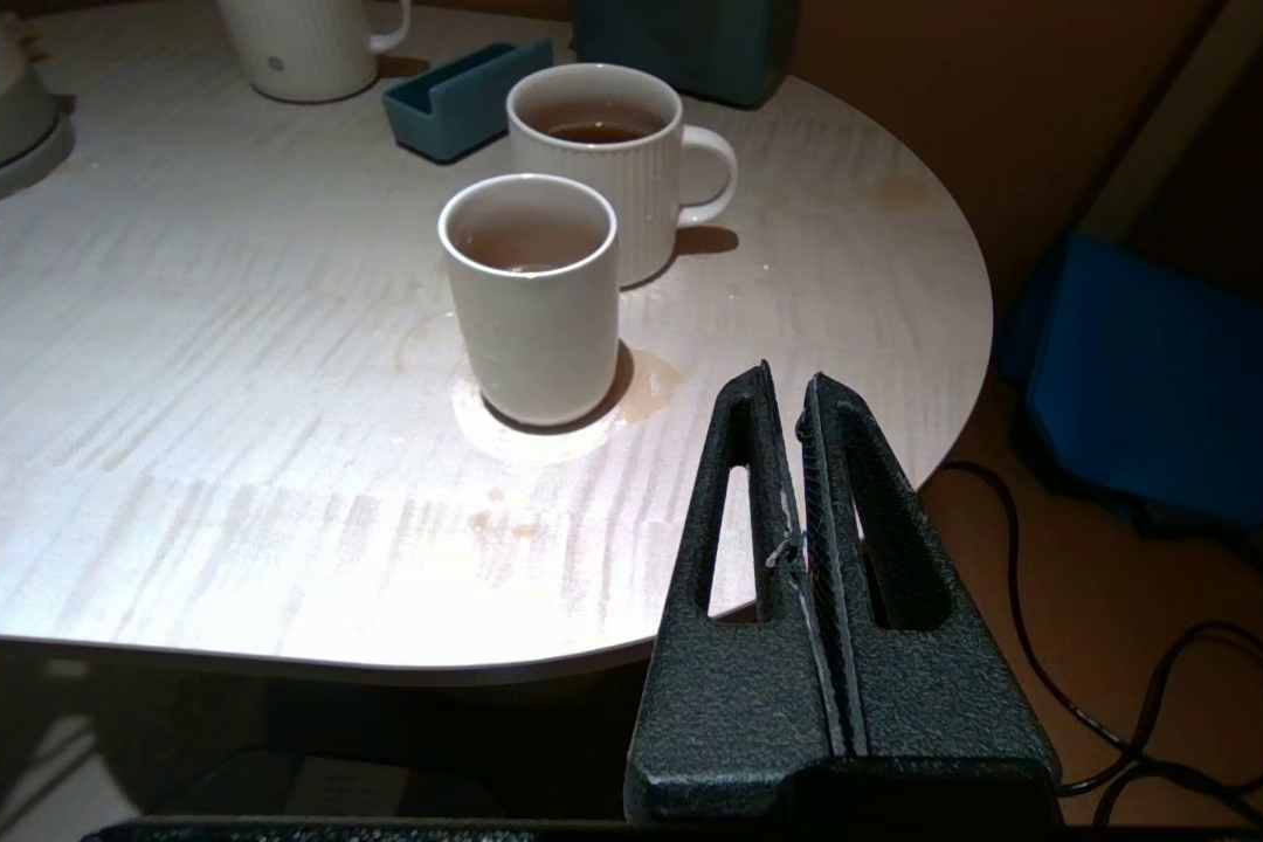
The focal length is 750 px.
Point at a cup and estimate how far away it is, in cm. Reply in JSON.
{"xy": [525, 223], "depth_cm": 34.5}
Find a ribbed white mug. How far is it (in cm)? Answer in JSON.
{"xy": [306, 45], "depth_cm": 51.9}
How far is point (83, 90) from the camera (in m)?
0.534
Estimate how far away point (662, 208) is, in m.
0.417
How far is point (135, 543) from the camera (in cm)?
31.6
